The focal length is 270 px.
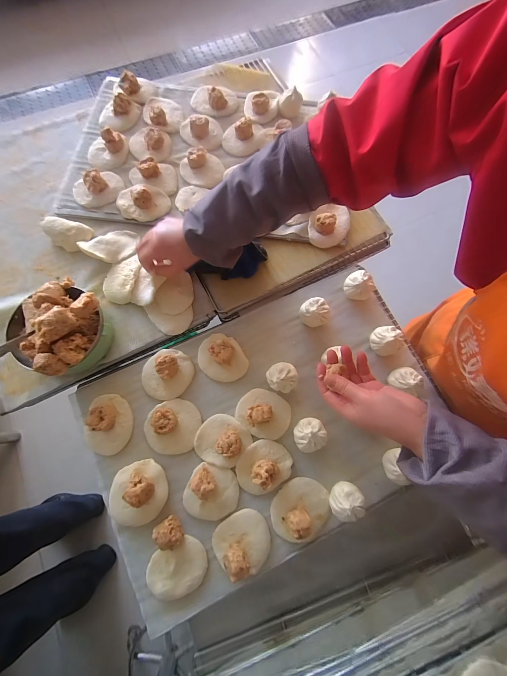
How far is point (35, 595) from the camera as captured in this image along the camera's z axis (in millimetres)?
739

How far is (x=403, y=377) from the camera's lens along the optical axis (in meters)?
0.469

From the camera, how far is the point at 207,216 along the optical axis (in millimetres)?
388

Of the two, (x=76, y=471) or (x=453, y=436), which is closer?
(x=453, y=436)

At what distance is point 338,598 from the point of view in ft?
1.474

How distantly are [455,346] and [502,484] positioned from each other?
17.2cm

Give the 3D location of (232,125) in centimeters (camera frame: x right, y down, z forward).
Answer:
(-5.0, -49.6, 63.2)

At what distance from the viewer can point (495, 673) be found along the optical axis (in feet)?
1.096

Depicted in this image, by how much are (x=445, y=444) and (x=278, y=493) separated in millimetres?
271

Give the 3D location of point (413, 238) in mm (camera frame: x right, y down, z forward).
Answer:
(758, -469, 1282)

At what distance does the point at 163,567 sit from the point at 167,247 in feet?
1.625

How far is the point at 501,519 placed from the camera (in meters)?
0.254

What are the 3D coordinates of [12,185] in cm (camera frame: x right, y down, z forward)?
(-50.9, -32.2, 57.3)

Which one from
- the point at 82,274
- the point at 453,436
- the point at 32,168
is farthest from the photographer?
the point at 32,168

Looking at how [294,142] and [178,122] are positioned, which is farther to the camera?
[178,122]

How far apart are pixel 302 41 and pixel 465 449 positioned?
2.749 metres

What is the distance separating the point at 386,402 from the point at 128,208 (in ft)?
1.904

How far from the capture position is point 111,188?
563 millimetres

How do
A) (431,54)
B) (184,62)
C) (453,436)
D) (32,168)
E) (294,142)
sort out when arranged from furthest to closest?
(184,62), (32,168), (294,142), (453,436), (431,54)

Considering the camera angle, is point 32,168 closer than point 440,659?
No

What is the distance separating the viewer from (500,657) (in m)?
0.352

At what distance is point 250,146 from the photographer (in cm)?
61.5

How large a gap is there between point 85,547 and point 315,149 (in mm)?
1466
